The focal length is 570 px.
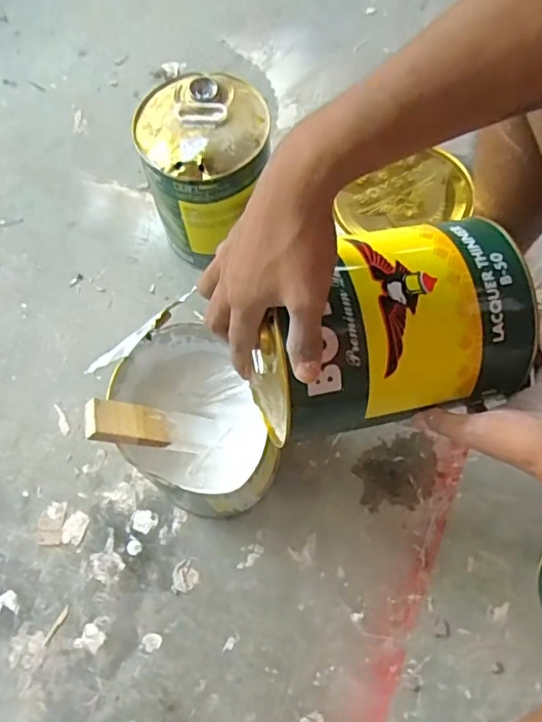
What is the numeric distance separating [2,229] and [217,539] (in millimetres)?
582

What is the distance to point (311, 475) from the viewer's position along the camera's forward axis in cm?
72.0

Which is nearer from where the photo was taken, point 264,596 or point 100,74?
point 264,596

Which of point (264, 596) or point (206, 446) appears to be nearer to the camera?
point (206, 446)

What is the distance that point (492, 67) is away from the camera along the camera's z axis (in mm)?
304

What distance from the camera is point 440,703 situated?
0.63m

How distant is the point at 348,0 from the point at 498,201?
0.74 metres

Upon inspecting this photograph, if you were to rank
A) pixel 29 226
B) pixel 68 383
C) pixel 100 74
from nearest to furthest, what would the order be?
pixel 68 383 < pixel 29 226 < pixel 100 74

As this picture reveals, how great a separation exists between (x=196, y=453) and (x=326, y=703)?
31.5 cm

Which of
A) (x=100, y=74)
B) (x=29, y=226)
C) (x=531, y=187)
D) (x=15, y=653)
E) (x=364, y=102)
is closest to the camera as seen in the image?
(x=364, y=102)

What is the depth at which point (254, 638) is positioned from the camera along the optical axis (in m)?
0.66

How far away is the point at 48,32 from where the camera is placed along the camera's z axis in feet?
3.48

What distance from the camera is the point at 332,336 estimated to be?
40.5cm

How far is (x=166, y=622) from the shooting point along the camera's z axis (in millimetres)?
671

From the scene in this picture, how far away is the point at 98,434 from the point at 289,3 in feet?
3.10

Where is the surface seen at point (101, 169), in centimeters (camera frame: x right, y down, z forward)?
(-27.4, -31.1, 93.0)

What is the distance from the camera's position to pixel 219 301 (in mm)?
416

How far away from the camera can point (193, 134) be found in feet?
2.21

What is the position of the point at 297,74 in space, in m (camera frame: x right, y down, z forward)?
(0.046, -0.493, 0.985)

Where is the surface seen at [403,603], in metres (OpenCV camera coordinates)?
(0.155, 0.284, 0.667)

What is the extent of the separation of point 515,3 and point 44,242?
2.491ft

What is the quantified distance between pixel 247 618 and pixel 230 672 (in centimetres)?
5.9

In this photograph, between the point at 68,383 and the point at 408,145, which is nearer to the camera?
the point at 408,145
